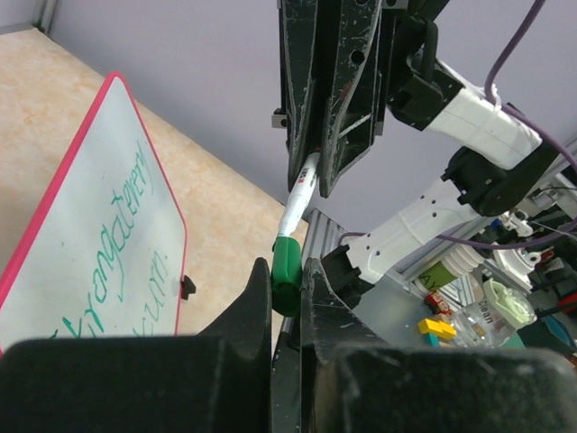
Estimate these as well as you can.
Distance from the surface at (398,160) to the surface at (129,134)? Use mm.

Close to 595 mm.

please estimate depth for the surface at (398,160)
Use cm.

86.4 cm from the camera.

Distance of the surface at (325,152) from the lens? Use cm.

Depth: 20.6 cm.

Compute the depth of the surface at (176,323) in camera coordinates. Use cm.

Somewhere near 51.7 cm.

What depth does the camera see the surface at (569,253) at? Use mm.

I'd say 3535 mm.

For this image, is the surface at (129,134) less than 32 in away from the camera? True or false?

true

